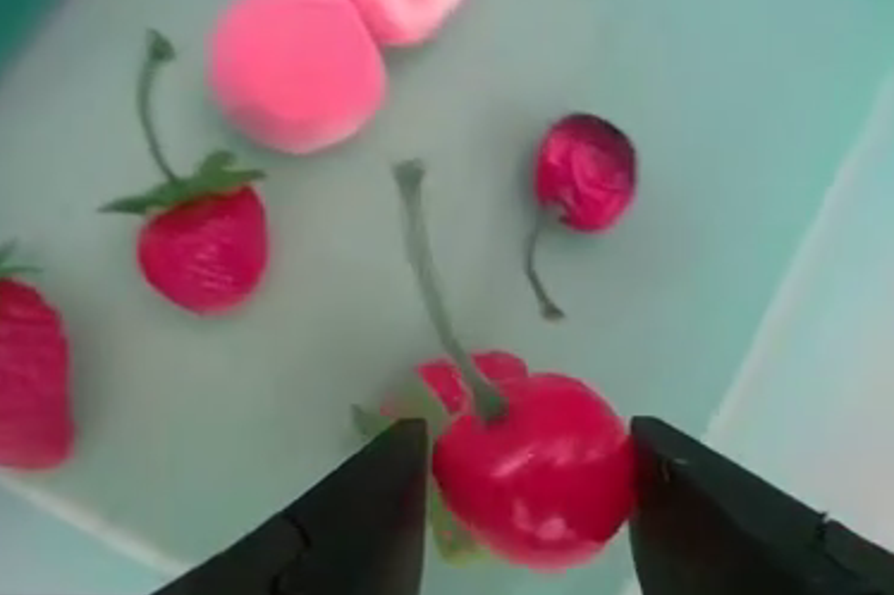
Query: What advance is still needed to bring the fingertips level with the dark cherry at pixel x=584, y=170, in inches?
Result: 2.6 in
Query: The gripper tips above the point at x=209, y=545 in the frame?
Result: yes
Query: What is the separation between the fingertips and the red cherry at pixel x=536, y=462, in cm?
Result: 1.2 cm
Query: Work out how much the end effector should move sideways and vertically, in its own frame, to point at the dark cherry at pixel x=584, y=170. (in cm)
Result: right 1.6 cm / up 2.9 cm
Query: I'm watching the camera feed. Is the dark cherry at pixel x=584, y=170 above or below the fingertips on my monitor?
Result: above
